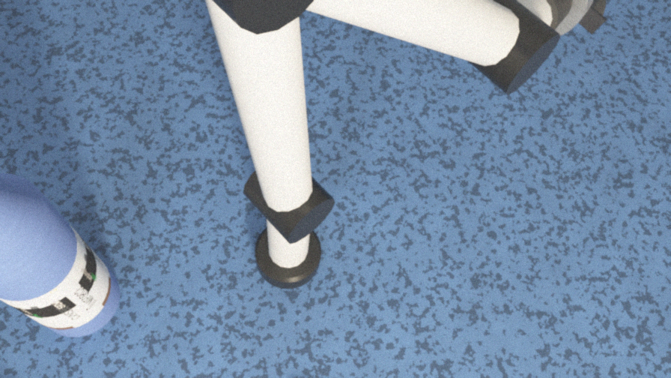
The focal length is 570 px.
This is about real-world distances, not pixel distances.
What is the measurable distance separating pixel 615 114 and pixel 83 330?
2.526ft

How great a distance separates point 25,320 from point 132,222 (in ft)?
0.523

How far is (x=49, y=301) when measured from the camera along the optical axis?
0.531 metres

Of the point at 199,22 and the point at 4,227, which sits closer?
the point at 4,227

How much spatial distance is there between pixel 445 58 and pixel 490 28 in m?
0.479

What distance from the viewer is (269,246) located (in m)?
0.640

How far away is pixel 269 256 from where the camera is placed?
0.671 m

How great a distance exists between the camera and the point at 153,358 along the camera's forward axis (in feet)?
2.117

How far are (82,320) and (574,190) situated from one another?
0.635 m

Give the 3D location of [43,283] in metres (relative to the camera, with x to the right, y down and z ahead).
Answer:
(-0.254, 0.082, 0.498)

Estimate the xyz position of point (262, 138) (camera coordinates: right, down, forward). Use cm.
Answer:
(-4.9, -3.4, 38.7)

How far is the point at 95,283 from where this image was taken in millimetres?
587

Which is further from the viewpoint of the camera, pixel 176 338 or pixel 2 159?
pixel 2 159

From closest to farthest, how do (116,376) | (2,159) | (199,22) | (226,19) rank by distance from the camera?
(226,19)
(116,376)
(2,159)
(199,22)

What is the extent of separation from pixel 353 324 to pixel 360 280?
55mm

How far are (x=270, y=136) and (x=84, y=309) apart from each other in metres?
0.338

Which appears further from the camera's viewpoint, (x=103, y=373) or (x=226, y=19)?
(x=103, y=373)

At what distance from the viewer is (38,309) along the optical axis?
21.17 inches

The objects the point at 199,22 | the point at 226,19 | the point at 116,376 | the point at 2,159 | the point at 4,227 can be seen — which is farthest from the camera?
the point at 199,22

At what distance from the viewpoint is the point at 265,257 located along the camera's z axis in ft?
2.200

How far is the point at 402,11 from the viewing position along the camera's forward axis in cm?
32.3

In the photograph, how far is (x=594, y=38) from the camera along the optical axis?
2.980ft

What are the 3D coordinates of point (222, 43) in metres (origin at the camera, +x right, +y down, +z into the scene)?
(-0.060, -0.076, 0.301)
